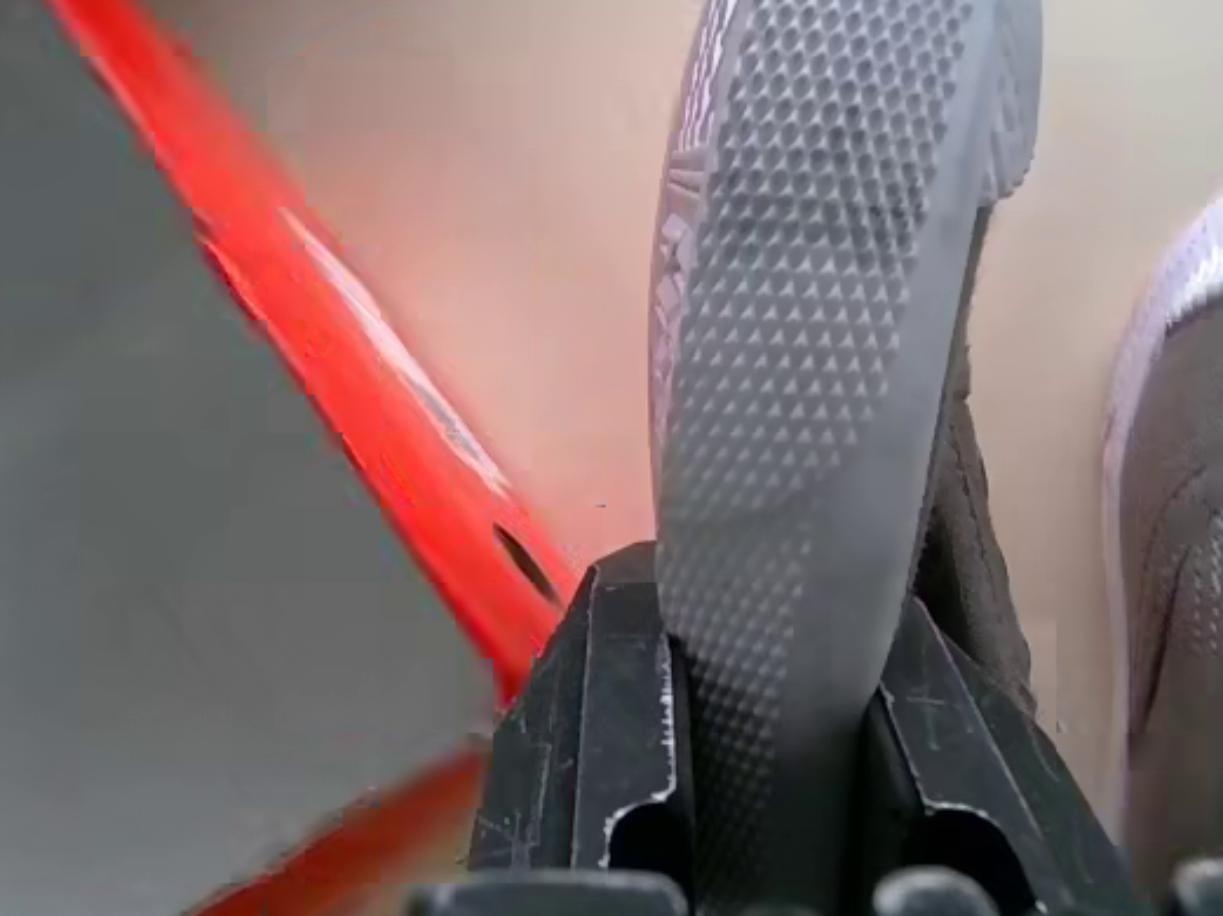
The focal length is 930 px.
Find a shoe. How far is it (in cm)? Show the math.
Pixel: (855, 116)
Edges: (652, 390), (931, 457)
Size in the image = sqrt((931 - 652)^2 + (457 - 390)^2) = 287 px
True size: about 2.0 cm
Distance from the camera = focal length * true size / size in the image = 930 * 2.0 / 287 = 6.5 cm
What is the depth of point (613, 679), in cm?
6.5
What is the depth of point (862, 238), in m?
0.06
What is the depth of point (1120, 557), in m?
0.18
